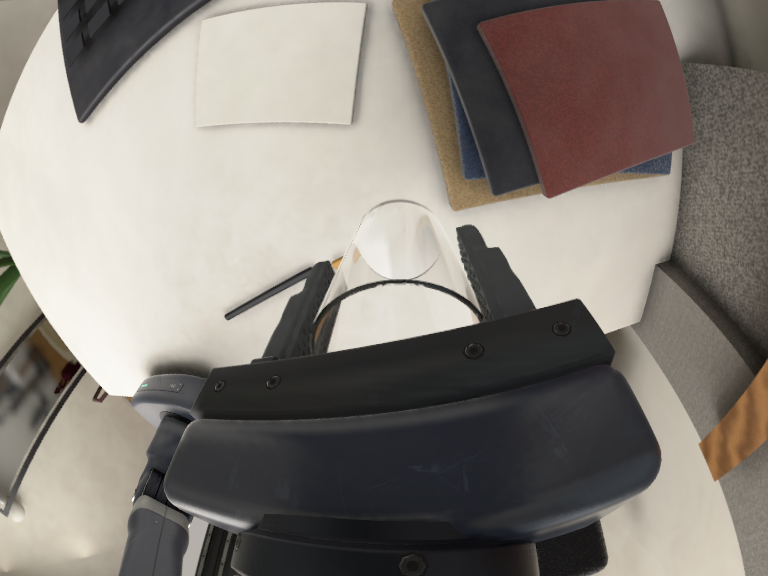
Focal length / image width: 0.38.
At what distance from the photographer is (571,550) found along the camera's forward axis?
50.7 cm

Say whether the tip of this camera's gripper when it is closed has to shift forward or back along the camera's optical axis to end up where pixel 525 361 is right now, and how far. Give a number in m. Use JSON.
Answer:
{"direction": "back", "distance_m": 0.102}

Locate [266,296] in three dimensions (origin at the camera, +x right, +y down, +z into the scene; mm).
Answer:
(-157, 11, 368)

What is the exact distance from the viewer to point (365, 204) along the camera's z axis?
30.3cm

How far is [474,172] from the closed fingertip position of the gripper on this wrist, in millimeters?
143

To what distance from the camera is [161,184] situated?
0.940ft

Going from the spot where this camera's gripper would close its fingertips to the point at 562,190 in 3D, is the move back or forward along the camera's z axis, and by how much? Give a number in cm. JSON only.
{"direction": "forward", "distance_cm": 5.8}

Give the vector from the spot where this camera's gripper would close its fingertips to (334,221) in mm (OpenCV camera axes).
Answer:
(-61, -58, 160)

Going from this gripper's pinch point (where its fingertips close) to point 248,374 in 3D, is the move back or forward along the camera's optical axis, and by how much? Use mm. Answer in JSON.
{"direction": "back", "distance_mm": 80}

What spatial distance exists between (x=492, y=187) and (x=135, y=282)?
0.552m

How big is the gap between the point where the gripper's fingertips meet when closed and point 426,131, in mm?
174

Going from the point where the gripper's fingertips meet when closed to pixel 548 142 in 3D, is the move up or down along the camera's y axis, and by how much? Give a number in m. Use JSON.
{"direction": "up", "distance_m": 0.103}

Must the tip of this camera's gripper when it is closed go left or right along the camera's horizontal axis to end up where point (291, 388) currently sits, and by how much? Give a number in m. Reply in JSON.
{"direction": "left", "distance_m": 0.029}

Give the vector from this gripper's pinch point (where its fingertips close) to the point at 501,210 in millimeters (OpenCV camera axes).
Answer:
(123, -70, 141)

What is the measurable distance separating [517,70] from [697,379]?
0.451m

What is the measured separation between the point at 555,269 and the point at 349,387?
1.175ft

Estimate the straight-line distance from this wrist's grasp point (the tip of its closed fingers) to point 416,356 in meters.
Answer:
0.096

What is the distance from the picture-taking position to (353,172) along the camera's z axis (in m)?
0.283

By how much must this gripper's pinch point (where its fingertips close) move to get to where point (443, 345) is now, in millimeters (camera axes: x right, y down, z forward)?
(7, 28, -91)

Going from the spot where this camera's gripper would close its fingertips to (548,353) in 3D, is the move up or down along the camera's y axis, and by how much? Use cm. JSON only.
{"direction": "down", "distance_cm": 2.9}
